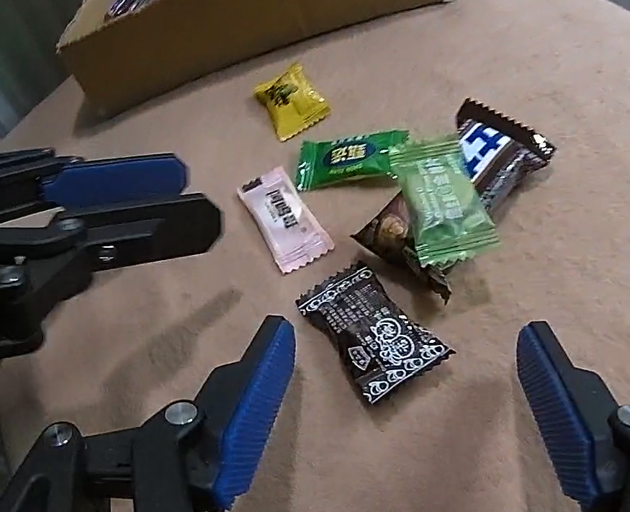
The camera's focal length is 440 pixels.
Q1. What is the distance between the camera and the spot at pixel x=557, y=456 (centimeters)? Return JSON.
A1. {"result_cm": 8}

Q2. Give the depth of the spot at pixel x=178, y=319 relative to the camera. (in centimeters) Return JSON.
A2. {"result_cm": 17}

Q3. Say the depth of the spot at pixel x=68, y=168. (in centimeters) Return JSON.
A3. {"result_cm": 15}

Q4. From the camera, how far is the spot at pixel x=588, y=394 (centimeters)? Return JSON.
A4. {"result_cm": 8}

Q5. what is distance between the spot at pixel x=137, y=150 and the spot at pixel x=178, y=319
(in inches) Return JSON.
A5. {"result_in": 5}

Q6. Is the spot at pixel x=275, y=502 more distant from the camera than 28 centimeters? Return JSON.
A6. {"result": false}

